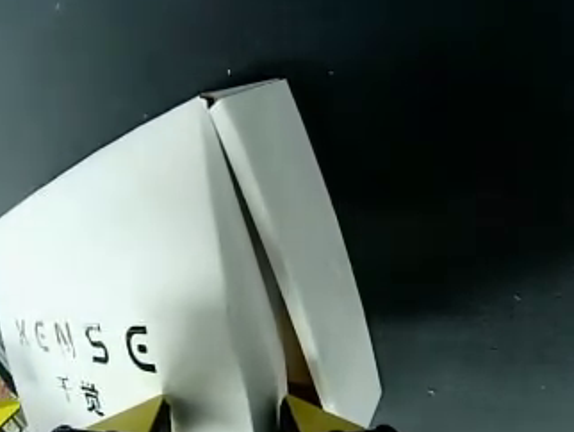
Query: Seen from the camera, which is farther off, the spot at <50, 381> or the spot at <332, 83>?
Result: the spot at <50, 381>
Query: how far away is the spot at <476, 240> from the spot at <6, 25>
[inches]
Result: 9.4 inches
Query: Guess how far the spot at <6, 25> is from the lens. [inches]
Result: 5.6 inches
